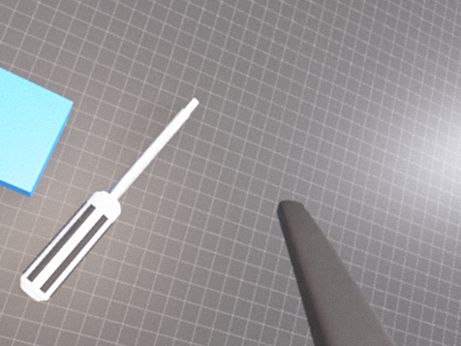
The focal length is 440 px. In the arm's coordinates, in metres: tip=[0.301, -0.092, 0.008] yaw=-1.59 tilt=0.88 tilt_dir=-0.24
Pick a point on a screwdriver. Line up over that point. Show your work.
Screwdriver: at (91, 222)
Going straight down, the gripper lands at: (94, 214)
Offset right in the picture ≈ -0.001 m
Offset up in the picture ≈ -0.004 m
Picture right, in the arm's axes = (cos(yaw), sin(yaw)) = (cos(-1.59), sin(-1.59)) = (-0.019, -1.000)
Picture up, in the arm's axes = (-sin(yaw), cos(yaw)) = (1.000, -0.019)
Move = offset right × picture right + offset up × picture up = -0.001 × (-0.019, -1.000) + (-0.004) × (1.000, -0.019) = (-0.004, 0.001) m
New position = tip + move = (0.301, -0.092) + (-0.004, 0.001) = (0.297, -0.091) m
Distance to move = √((-0.004)² + 0.001²) = 0.004 m
Lined up already (within 0.02 m)? 0.004 < 0.02, so yes
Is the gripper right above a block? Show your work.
Block: at (1, 128)
Going straight down, the gripper lands at: (94, 214)
Offset right in the picture ≈ -0.046 m
Offset up in the picture ≈ 0.037 m
Picture right, in the arm's axes = (cos(yaw), sin(yaw)) = (cos(-1.59), sin(-1.59)) = (-0.019, -1.000)
Picture up, in the arm's axes = (-sin(yaw), cos(yaw)) = (1.000, -0.019)
Move = offset right × picture right + offset up × picture up = -0.046 × (-0.019, -1.000) + 0.037 × (1.000, -0.019) = (0.038, 0.045) m
New position = tip + move = (0.301, -0.092) + (0.038, 0.045) = (0.339, -0.047) m
Distance to move = √(0.038² + 0.045²) = 0.059 m
Lined up (within 0.02 m)? 0.059 ≥ 0.02, so no
